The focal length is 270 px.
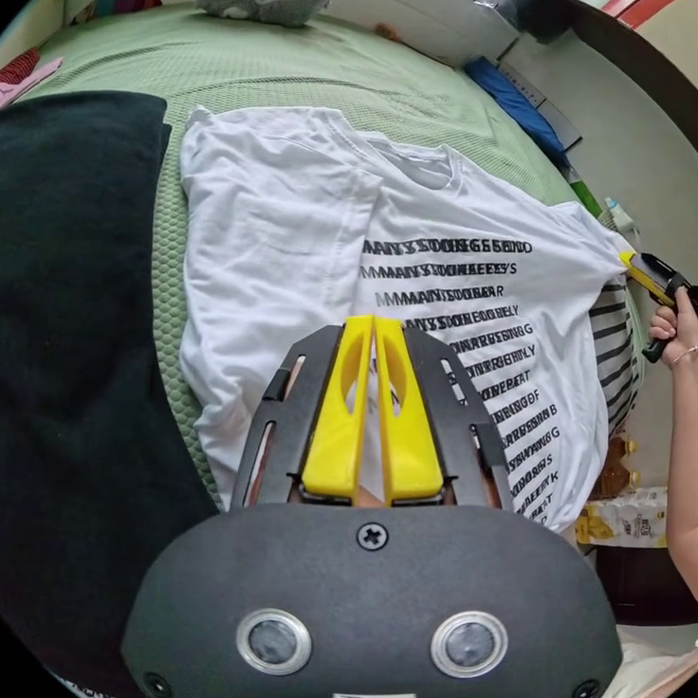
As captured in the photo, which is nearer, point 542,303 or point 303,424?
point 303,424

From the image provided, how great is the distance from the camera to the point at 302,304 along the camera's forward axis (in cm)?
24.1

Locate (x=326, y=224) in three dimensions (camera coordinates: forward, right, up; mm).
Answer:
(280, -27, 139)

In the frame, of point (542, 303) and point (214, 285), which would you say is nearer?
point (214, 285)

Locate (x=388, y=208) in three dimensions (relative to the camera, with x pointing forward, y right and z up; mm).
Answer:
(323, 50, 188)

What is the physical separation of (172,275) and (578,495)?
0.688 m

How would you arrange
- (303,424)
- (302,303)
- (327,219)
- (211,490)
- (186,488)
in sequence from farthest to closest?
(327,219) > (302,303) > (211,490) > (186,488) > (303,424)

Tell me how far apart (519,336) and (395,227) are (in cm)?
25.2

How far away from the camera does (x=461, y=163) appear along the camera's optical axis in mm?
424

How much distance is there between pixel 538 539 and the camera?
0.137ft

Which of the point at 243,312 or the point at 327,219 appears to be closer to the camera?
the point at 243,312

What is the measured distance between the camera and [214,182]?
8.45 inches

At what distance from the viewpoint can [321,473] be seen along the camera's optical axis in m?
0.067

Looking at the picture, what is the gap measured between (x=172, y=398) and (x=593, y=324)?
2.162ft

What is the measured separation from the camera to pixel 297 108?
31.0 centimetres

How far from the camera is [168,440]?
0.456ft

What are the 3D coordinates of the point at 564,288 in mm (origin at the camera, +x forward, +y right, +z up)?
(378, 394, 107)

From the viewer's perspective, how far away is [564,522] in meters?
0.327

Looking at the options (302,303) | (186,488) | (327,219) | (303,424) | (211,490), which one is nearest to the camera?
(303,424)

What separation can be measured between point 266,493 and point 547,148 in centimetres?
177.7

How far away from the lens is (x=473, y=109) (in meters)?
0.707

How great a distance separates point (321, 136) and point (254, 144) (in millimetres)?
106

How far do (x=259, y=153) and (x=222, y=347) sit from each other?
0.243 m
